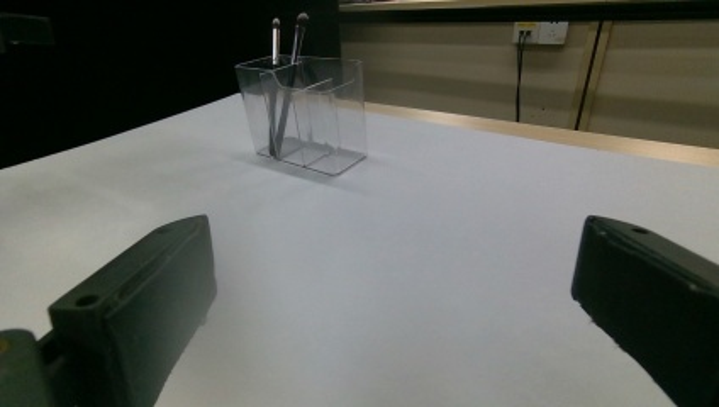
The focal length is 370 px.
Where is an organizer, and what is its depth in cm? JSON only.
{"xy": [302, 97], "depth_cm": 33.9}
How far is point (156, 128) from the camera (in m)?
0.555
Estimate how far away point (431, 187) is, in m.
0.334
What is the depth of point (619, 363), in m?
0.176
